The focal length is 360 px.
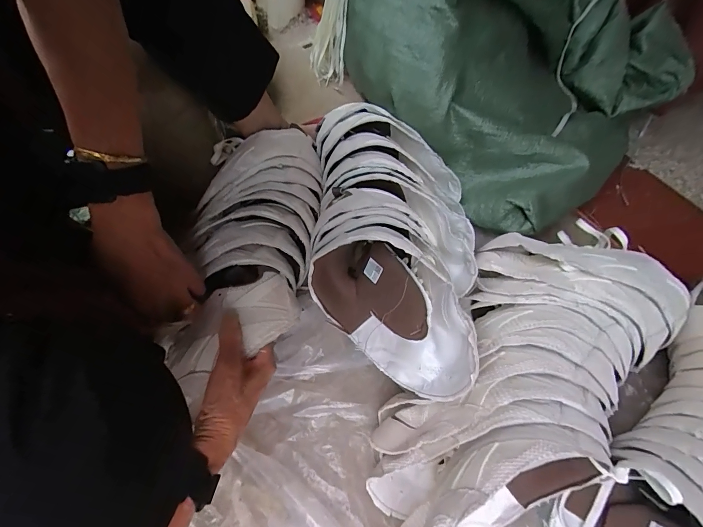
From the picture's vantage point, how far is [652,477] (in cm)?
29.7

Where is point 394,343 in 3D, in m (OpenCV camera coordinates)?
(0.053, 0.100, 0.441)

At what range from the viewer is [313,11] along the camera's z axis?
0.92 metres

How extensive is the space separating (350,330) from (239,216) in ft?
0.70

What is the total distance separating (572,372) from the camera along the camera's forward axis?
0.36 m

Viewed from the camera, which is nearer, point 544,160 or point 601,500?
point 601,500

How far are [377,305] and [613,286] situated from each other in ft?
0.90

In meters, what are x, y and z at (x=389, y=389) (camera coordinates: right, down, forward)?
(0.050, 0.168, 0.476)

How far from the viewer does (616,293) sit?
400 mm

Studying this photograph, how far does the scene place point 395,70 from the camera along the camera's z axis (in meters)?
0.57

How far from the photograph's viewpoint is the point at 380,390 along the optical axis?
1.570 feet

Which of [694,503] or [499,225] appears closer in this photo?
[694,503]

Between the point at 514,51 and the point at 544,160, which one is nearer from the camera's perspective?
the point at 544,160

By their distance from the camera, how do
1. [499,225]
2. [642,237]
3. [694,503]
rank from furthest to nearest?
1. [642,237]
2. [499,225]
3. [694,503]

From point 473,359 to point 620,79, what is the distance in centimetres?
68.8

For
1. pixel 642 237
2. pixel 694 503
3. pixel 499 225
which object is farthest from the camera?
pixel 642 237

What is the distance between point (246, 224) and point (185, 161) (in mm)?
143

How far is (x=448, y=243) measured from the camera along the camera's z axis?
44.2 cm

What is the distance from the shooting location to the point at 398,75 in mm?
565

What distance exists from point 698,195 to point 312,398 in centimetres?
76.6

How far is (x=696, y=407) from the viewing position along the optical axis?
0.37m

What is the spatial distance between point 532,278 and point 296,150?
1.203 feet

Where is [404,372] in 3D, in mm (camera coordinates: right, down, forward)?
(62, 129, 421)
